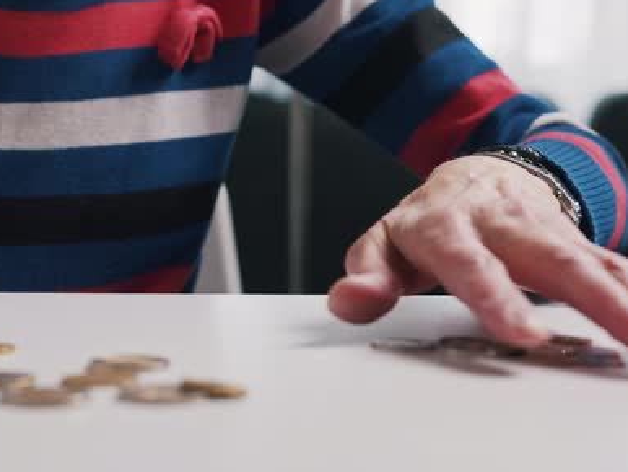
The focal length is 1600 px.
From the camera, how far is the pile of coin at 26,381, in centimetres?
50 centimetres

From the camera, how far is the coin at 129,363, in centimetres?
52 centimetres

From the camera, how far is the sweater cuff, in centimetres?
74 centimetres

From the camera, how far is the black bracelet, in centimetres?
71 centimetres

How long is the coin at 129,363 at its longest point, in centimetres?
3 centimetres

